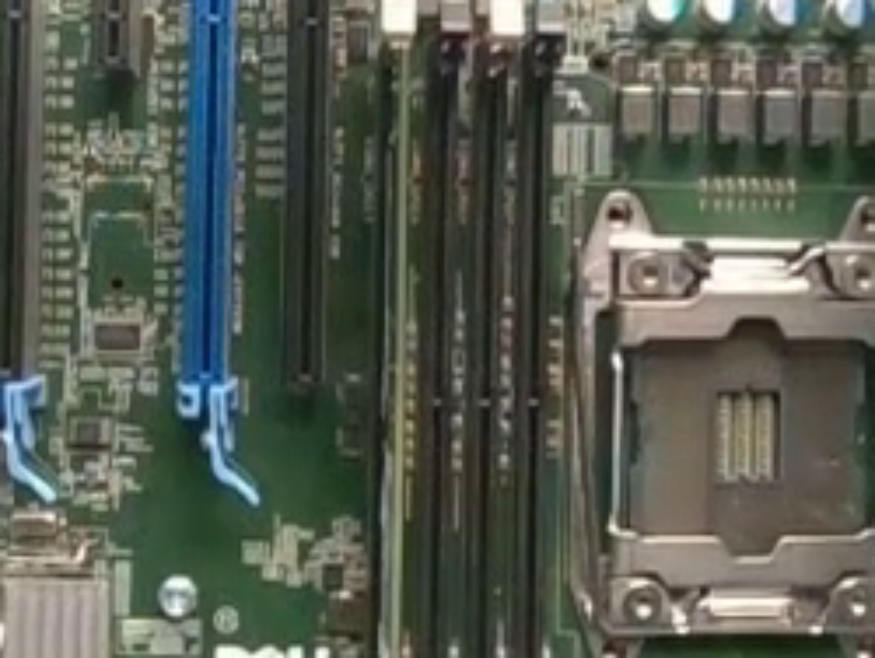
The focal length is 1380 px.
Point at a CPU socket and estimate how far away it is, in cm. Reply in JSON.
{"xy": [743, 418], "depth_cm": 29.7}
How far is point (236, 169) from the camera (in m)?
0.295
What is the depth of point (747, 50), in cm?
30.2
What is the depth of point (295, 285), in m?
0.292
